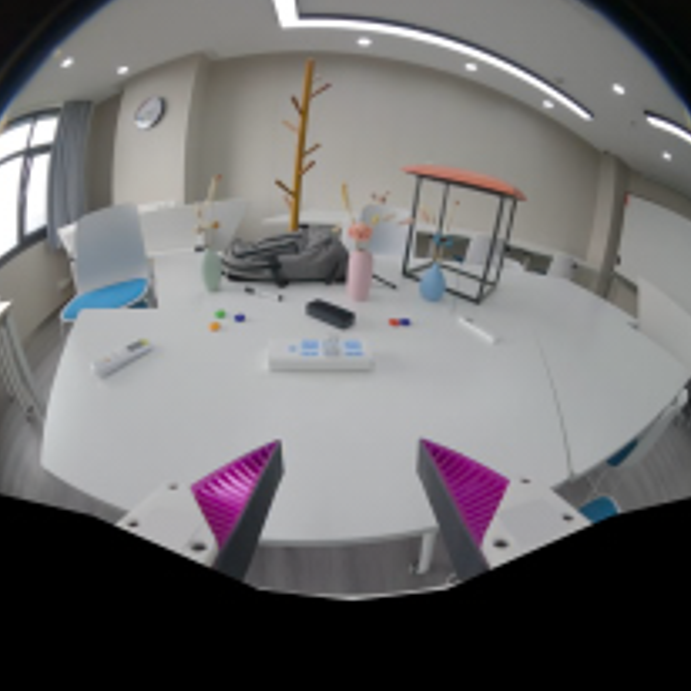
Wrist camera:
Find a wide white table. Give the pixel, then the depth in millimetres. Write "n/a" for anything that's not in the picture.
(380, 414), 499 mm
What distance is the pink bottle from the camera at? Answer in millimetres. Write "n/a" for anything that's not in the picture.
874
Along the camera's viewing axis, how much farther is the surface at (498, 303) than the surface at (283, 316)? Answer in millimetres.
260
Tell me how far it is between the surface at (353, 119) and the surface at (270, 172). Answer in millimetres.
1029
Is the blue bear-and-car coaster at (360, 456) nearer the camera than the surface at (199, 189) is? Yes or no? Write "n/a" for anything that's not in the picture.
n/a
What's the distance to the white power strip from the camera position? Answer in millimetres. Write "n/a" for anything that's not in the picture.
594
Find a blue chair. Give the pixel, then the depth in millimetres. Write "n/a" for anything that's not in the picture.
(109, 280), 1037 mm
